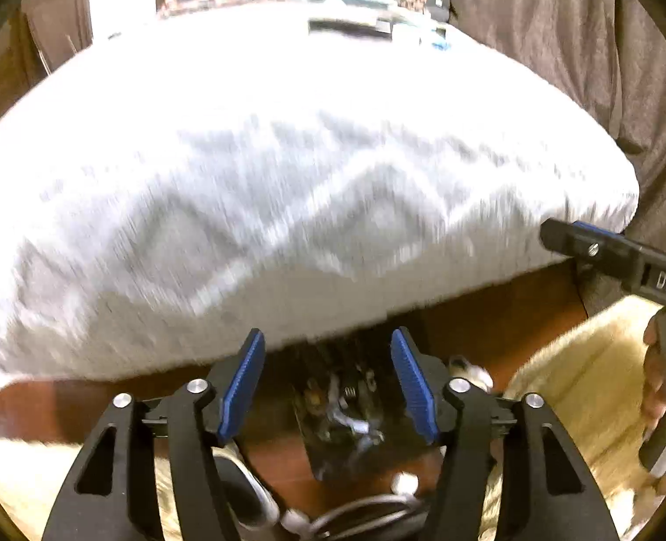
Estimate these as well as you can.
Please tell me the depth of point (215, 84) as seen from the camera.
Options: 5.4 cm | 10.4 cm
10.4 cm
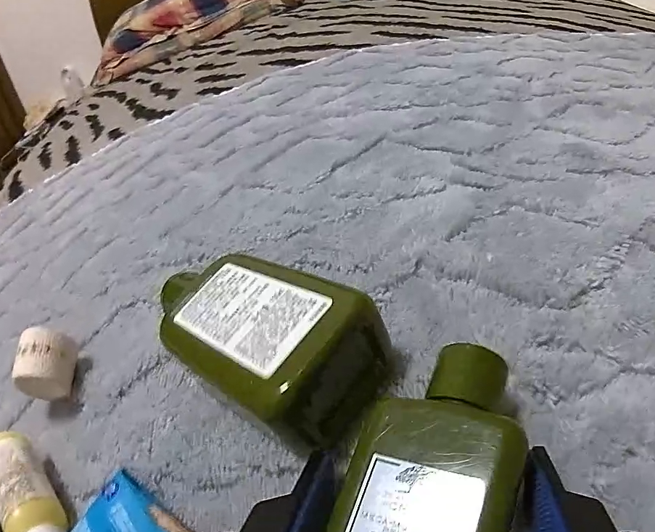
Please tell me the depth of point (109, 443) as seen from the camera.
Options: 16.0 cm | 25.0 cm
16.0 cm
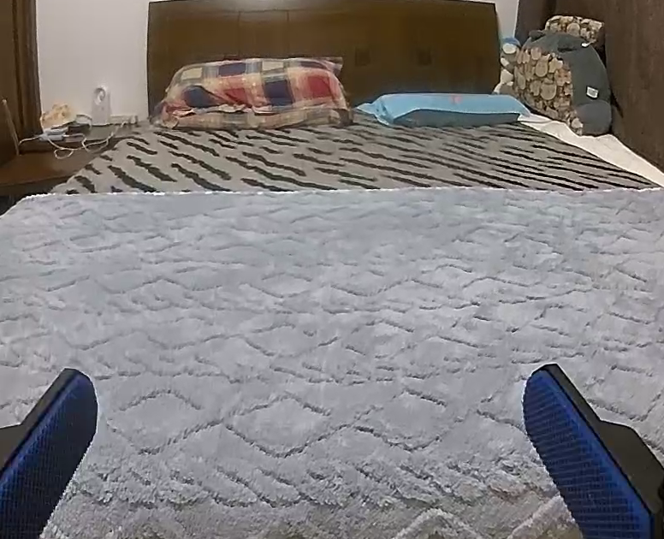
Please tell me the depth of point (578, 187) as seen from the camera.
Options: 155.2 cm | 106.5 cm
106.5 cm
